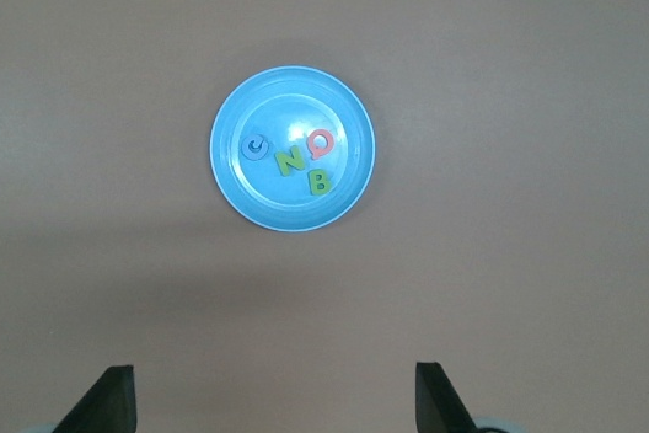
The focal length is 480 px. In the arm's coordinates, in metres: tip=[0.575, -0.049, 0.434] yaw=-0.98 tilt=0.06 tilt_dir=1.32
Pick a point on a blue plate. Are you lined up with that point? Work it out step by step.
Blue plate: pixel (293, 218)
Going straight down, the gripper lands at: (309, 225)
Error right in the image ≈ -0.020 m
Error up in the image ≈ 0.008 m
Image right, in the arm's axes = (cos(yaw), sin(yaw)) = (cos(-0.98), sin(-0.98)) = (0.557, -0.830)
Image up, in the arm's axes = (-sin(yaw), cos(yaw)) = (0.830, 0.557)
Move = error right × image right + error up × image up = -0.020 × (0.557, -0.830) + 0.008 × (0.830, 0.557) = (-0.005, 0.021) m
Goal = tip + move = (0.575, -0.049) + (-0.005, 0.021) = (0.570, -0.028) m
Distance to move = √((-0.005)² + 0.021²) = 0.022 m
Lined up (within 0.02 m)? 0.022 ≥ 0.02, so no
